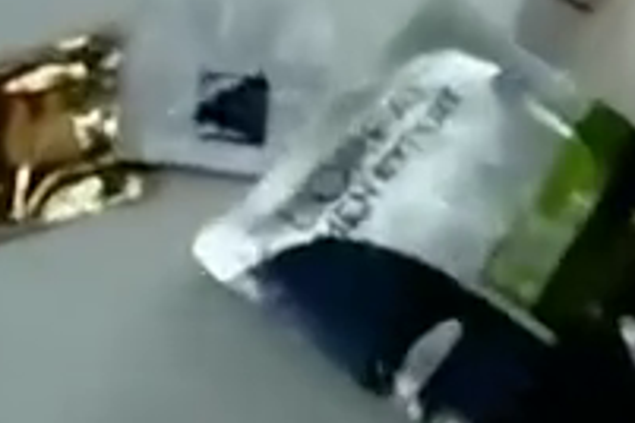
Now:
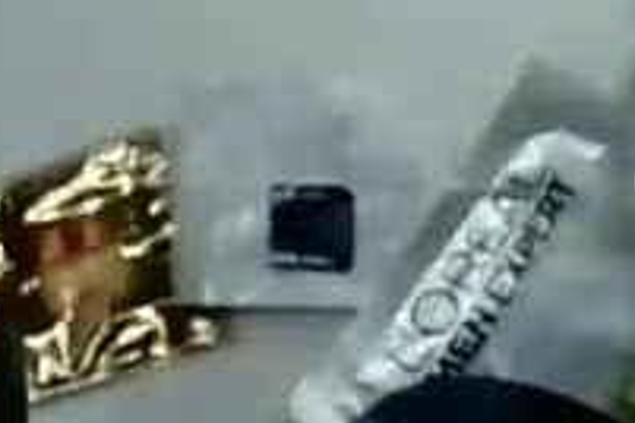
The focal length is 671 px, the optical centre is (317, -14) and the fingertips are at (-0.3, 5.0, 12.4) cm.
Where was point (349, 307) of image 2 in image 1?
[256, 174]
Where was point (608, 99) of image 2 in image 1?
[500, 27]
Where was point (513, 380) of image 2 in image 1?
[389, 247]
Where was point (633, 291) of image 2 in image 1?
[508, 187]
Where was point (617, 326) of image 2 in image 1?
[491, 213]
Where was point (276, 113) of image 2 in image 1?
[215, 18]
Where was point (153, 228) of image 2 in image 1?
[102, 102]
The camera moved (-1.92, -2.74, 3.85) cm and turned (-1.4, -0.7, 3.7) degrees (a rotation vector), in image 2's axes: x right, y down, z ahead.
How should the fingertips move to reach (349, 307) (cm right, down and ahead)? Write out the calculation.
Same point in image 1: (256, 174)
Lens distortion: too large to triangulate
Depth by eye ≈ 14.8 cm
Right of the camera ≈ 0.8 cm
Down from the camera ≈ 7.7 cm
Offset = (right, down, depth) − fingertips = (0.8, 7.7, 14.8) − (-0.3, 5.0, 12.4) = (1.1, 2.7, 2.4) cm
Between the fingers? no
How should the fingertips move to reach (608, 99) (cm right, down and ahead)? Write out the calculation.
Same point in image 1: (500, 27)
Lens distortion: too large to triangulate
Depth by eye ≈ 17.9 cm
Right of the camera ≈ 8.4 cm
Down from the camera ≈ 3.3 cm
Offset = (right, down, depth) − fingertips = (8.4, 3.3, 17.9) − (-0.3, 5.0, 12.4) = (8.7, -1.7, 5.5) cm
Between the fingers? no
